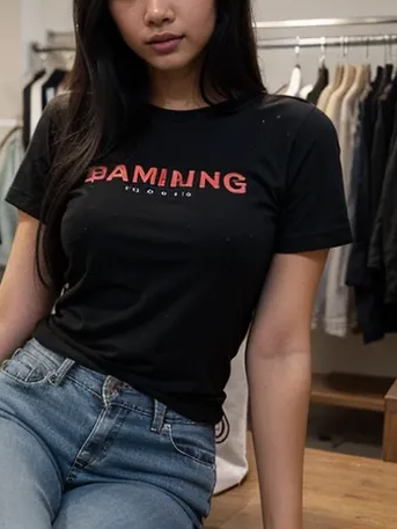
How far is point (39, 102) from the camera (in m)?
3.180
